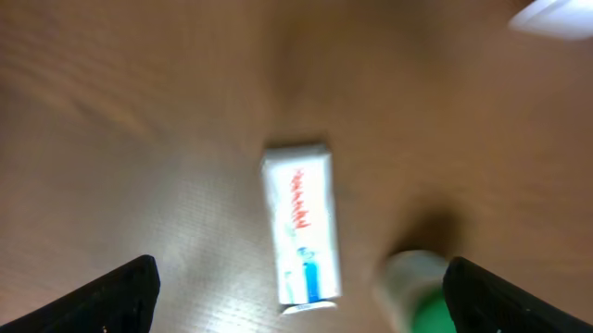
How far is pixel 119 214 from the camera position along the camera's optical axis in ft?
0.831

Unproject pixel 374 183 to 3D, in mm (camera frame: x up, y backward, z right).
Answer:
(-15, -272, 69)

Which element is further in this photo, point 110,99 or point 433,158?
point 433,158

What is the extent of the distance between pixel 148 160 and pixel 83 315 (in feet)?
0.668

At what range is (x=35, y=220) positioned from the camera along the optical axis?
0.810 ft

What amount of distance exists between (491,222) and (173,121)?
1.009 feet

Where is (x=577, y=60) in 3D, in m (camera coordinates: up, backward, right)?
(0.097, -0.273, 0.256)

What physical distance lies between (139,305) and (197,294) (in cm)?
20.5

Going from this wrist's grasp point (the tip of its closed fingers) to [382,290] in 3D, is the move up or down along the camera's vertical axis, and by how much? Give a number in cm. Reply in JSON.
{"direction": "down", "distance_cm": 8.0}

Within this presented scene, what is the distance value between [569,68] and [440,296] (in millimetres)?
243

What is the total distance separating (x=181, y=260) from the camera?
0.265 m

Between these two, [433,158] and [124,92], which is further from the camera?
[433,158]

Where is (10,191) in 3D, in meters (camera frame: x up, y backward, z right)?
(-0.020, -0.241, -0.233)

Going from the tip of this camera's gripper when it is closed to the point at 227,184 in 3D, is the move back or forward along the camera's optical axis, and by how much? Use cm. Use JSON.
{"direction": "forward", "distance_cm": 16.4}

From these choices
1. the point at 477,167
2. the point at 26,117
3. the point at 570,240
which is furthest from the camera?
the point at 570,240

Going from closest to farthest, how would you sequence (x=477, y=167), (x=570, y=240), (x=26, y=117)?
(x=26, y=117), (x=477, y=167), (x=570, y=240)

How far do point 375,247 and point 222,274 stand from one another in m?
0.143

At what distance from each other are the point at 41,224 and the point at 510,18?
439 millimetres

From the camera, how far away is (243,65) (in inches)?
9.66

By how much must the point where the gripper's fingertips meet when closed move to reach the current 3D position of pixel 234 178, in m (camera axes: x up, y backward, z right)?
(0.023, -0.164, -0.054)

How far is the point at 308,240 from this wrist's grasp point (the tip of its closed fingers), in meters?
0.172

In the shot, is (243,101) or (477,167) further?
(477,167)

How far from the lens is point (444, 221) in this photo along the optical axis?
0.935 ft

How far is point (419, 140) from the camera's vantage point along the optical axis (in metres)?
0.270

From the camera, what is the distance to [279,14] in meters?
0.242

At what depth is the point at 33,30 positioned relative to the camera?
22.6 cm

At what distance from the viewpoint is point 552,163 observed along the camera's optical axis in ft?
0.942
